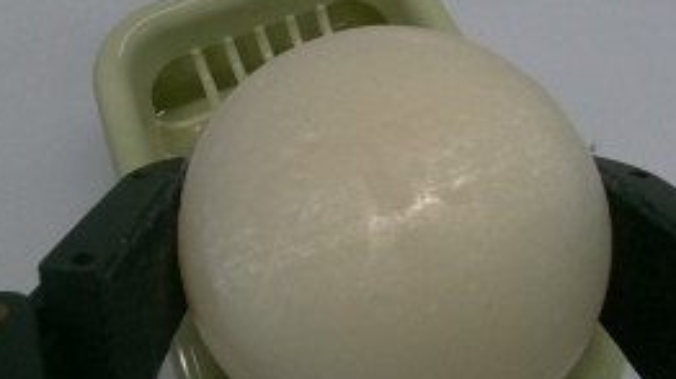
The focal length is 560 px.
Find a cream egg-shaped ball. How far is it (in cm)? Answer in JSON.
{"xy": [396, 230], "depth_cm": 7.1}
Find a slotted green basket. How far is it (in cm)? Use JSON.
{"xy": [189, 42], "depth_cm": 14.3}
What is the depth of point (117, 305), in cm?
6.8
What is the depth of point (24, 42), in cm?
17.3
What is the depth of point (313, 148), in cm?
7.6
